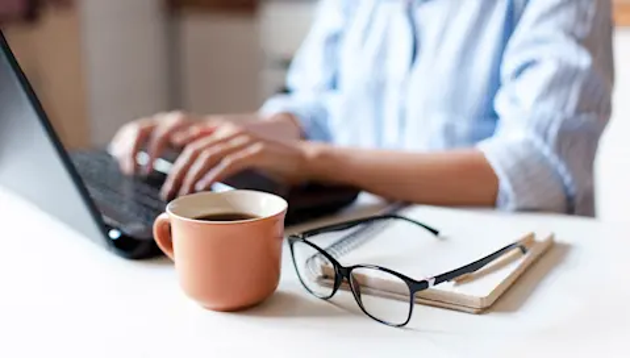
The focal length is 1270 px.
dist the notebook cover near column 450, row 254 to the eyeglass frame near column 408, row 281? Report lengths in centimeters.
The 3D distance between the notebook cover near column 450, row 254 and the eyeglass frame near column 408, row 281 comes to 10.5 centimeters.
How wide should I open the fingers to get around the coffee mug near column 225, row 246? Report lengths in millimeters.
The width across the coffee mug near column 225, row 246 works out to 89 millimeters.
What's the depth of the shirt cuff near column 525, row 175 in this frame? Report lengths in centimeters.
From the lens, the shirt cuff near column 525, row 175 is about 120.0 centimeters away.
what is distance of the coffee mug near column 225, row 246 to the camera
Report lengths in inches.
The estimated depth of the coffee mug near column 225, row 246 from the camera is 35.7 inches.
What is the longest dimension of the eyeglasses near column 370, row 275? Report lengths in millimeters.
In the real world, the longest dimension of the eyeglasses near column 370, row 275 is about 175 millimeters.
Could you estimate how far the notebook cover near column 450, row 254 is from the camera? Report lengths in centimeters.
The notebook cover near column 450, row 254 is at a depth of 102.1 centimeters.
